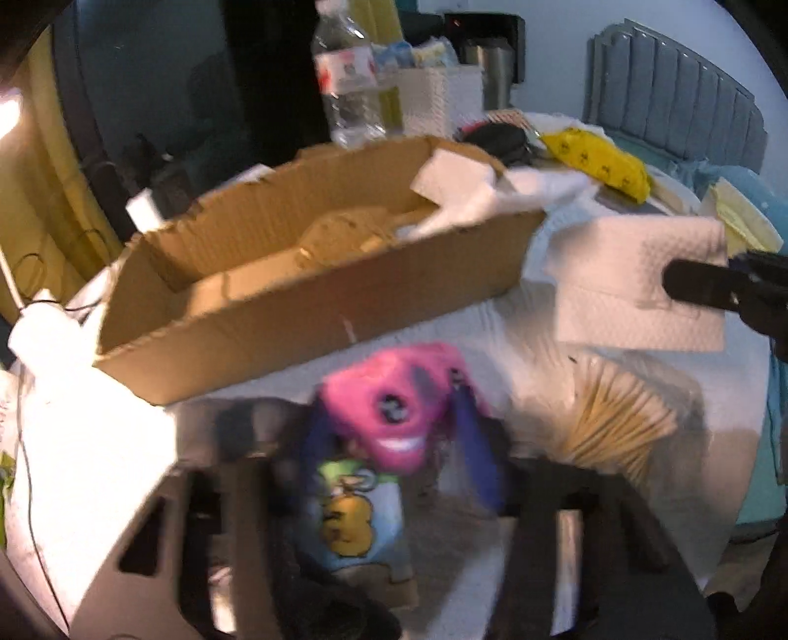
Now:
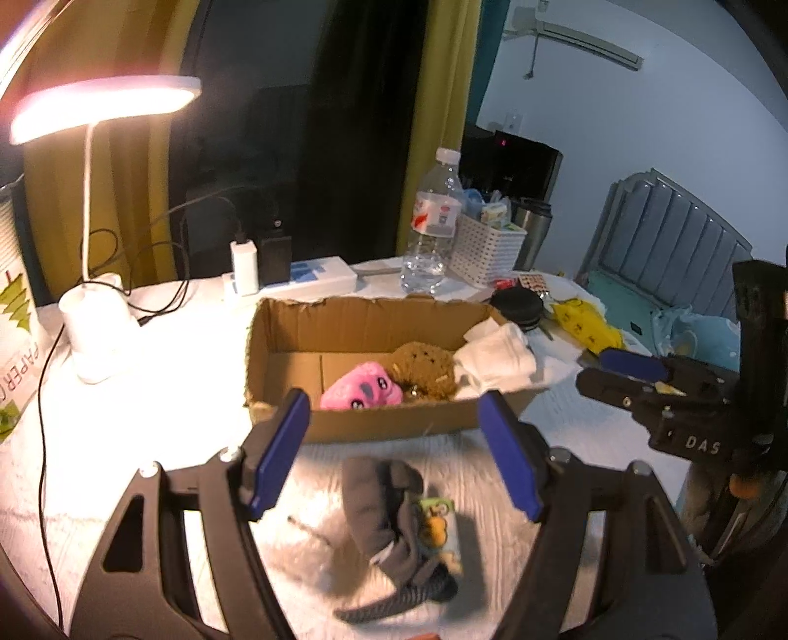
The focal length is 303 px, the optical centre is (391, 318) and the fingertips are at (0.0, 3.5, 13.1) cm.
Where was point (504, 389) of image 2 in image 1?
[467, 223]
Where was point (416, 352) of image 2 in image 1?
[328, 222]
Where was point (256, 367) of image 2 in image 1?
[135, 313]
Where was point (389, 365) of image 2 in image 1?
[298, 252]
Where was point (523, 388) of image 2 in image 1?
[497, 214]
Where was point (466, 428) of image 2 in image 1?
[418, 319]
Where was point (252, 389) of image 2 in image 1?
[106, 340]
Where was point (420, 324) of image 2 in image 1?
[335, 188]
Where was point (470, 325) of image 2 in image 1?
[414, 169]
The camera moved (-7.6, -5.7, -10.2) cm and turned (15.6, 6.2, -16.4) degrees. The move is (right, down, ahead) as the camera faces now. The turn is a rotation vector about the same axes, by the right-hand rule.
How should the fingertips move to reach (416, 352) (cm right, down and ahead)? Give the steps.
Match in image 1: (328, 222)
Lens distortion: small
With the camera's turn undone = (328, 222) rotated by (-15.6, -6.2, 16.4) degrees = (315, 288)
Disparity in x = 315 − 416 = -101 px
Pixels from centre = 315 − 391 = -76 px
Depth = (focal length × move right − pixels from centre × move ahead) / disparity = (303 × (-7.6) − (-76) × (-10.2)) / (-101) = (-2302.8 − 775.2) / (-101) = -3078 / (-101) = 30.5 cm
Right of the camera = (x − centre x) × depth / focal length = (416 − 391) × 30.5 / 303 = 2.5 cm
Down from the camera = (y − centre y) × depth / focal length = (352 − 318) × 30.5 / 303 = 3.4 cm
From the fingertips = (right, down, depth) − fingertips = (2.5, 3.4, 30.5) − (0.0, 3.5, 13.1) = (2.5, -0.1, 17.4) cm
Would closing now pinch that exact spot? no
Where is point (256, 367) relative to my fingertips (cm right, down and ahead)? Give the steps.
Match in image 1: (135, 313)
Lens distortion: too large to triangulate
Estimated depth ≈ 23.9 cm
Right of the camera ≈ -11.5 cm
Down from the camera ≈ 4.1 cm
From the fingertips = (right, down, depth) − fingertips = (-11.5, 4.1, 23.9) − (0.0, 3.5, 13.1) = (-11.5, 0.6, 10.8) cm
Would closing now pinch that exact spot? no
